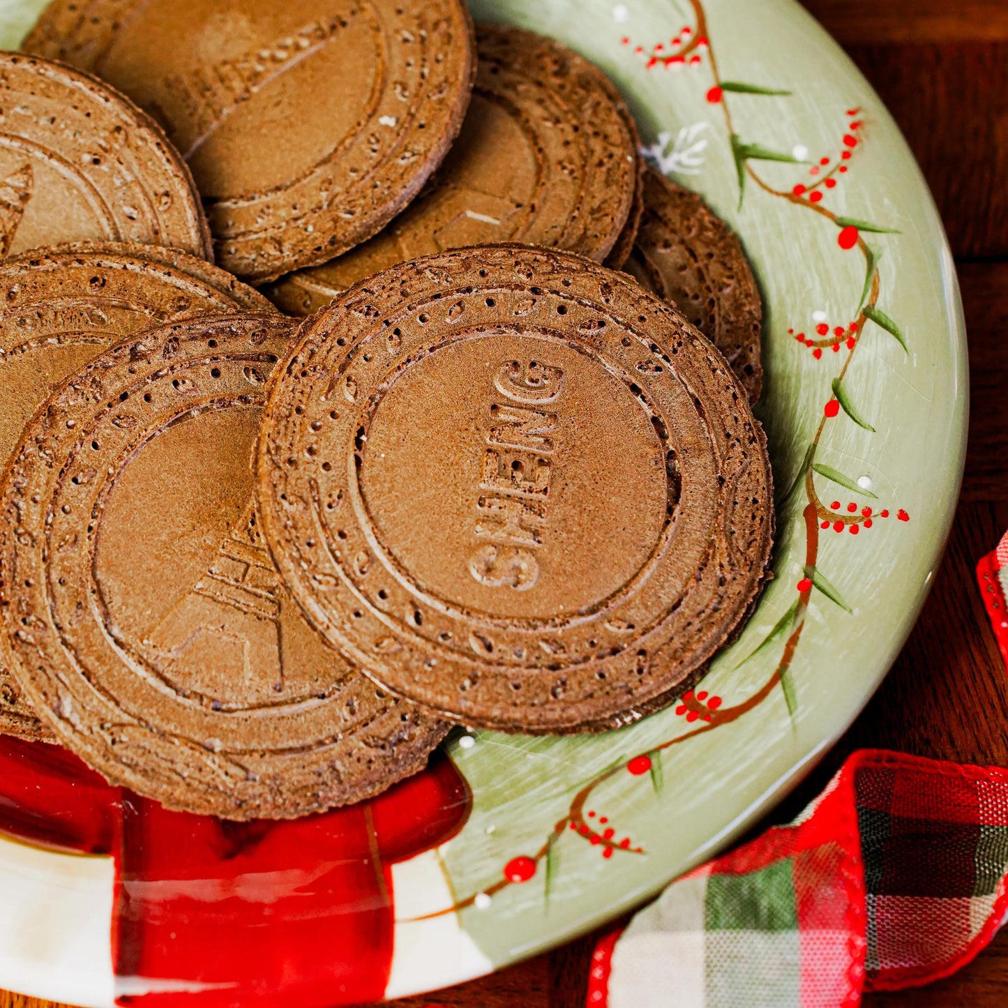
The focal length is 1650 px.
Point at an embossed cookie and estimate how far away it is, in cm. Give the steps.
Pixel: (515, 487)
Opposite edges: (285, 366), (745, 608)
Apparent size = sqrt((745 - 285)^2 + (608 - 366)^2) = 520 px
Physical size: about 7.4 cm
Distance from the camera = focal length * physical size / apparent size = 1650 * 7.4 / 520 = 23.5 cm
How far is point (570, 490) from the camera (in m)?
0.236
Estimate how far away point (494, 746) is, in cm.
23.5
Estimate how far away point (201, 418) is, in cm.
24.2
